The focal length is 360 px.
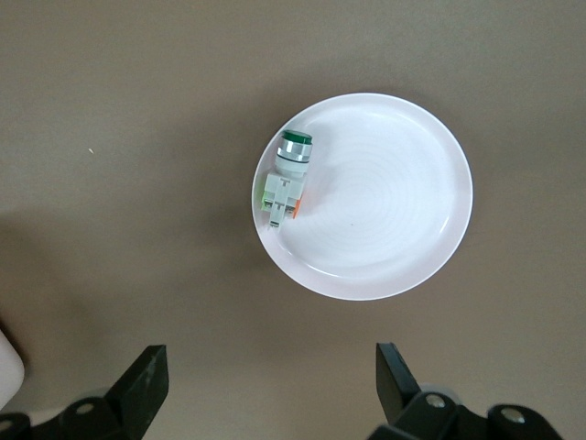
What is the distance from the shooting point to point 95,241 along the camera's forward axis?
0.365 metres

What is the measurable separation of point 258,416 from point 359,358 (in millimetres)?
153

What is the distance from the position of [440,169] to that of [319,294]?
165mm

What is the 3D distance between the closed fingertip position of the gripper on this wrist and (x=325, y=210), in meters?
0.177

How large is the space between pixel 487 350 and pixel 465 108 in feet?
0.799

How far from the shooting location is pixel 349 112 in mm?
285

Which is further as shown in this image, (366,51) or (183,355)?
(183,355)

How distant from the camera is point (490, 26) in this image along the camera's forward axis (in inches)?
10.16

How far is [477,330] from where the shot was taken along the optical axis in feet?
1.156

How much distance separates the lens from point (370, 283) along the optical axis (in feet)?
1.104

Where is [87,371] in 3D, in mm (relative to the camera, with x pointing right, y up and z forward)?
(-258, -186, 435)

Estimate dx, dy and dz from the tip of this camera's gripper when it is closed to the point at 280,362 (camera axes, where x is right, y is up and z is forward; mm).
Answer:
(-5, -98, 232)

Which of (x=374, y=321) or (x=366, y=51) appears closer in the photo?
(x=366, y=51)

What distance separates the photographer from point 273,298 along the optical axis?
1.201 ft

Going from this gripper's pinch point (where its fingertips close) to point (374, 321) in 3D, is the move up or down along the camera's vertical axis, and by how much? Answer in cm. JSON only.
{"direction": "down", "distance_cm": 4.2}

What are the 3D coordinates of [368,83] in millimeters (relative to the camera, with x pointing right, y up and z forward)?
(59, 110, 282)

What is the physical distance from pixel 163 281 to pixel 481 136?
332 mm

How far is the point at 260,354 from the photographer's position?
15.55 inches

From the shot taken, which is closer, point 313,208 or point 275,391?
point 313,208

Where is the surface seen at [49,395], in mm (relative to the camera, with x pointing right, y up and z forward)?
(-320, -227, 459)

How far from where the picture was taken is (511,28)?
10.13 inches

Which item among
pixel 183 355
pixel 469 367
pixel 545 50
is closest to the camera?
pixel 545 50

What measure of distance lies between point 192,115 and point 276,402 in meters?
0.334

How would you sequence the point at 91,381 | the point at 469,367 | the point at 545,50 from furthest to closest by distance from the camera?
the point at 91,381, the point at 469,367, the point at 545,50

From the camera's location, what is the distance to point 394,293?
32.9 cm

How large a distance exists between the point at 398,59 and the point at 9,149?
366 millimetres

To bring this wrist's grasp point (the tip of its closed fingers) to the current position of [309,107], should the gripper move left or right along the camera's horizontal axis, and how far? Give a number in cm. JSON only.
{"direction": "right", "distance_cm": 2.2}
